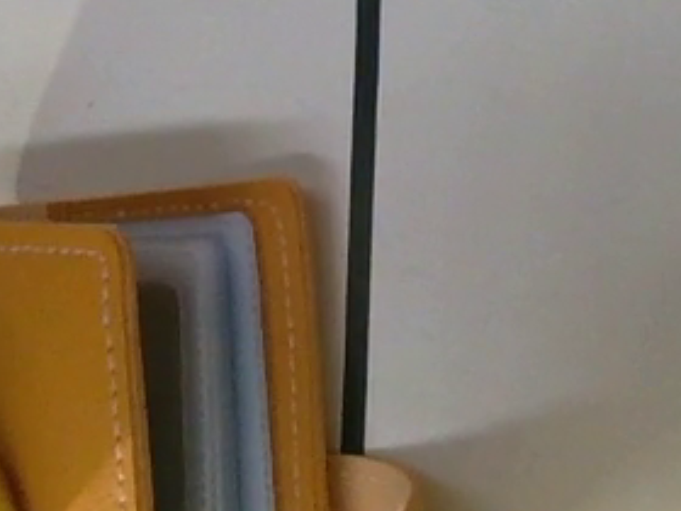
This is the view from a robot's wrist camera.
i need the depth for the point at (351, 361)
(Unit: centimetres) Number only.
13.9
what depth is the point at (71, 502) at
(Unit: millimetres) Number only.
134
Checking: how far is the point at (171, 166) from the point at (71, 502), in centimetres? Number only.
5.4
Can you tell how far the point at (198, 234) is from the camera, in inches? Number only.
5.3
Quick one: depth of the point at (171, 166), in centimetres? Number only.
15.6
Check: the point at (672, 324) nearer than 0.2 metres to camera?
Yes
